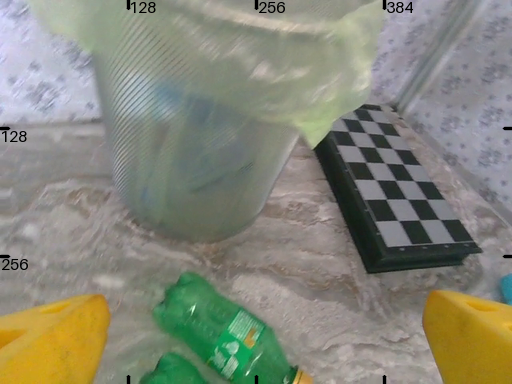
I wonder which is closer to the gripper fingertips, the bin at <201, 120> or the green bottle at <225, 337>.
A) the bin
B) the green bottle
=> A
